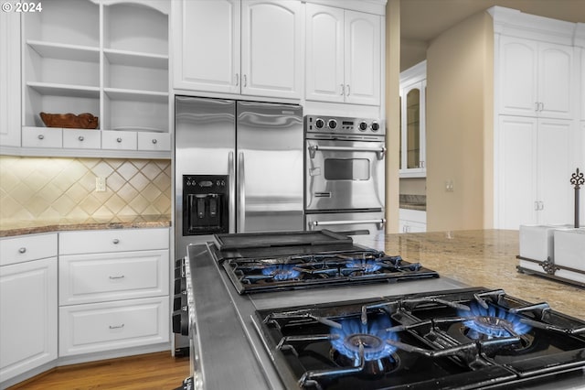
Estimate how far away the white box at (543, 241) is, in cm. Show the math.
Edges: (519, 227), (570, 227)
Real span ≈ 12.5 cm
Apparent span = 570 − 519 = 51 px
Focal length ≈ 360 px
Distance = focal length × real span / apparent span = 360 × 12.5 / 51 = 88.2 cm
